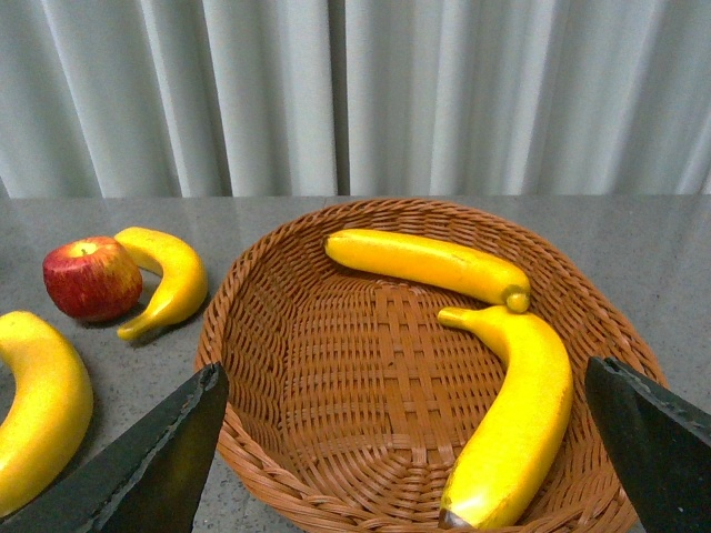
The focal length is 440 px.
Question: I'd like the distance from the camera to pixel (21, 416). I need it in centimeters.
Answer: 24.0 cm

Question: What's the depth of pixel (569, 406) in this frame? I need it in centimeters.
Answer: 23.8 cm

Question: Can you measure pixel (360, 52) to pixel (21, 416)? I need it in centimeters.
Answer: 50.7 cm

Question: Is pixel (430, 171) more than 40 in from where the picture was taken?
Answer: No

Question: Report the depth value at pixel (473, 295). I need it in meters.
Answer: 0.358 m

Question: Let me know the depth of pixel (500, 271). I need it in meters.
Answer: 0.340 m

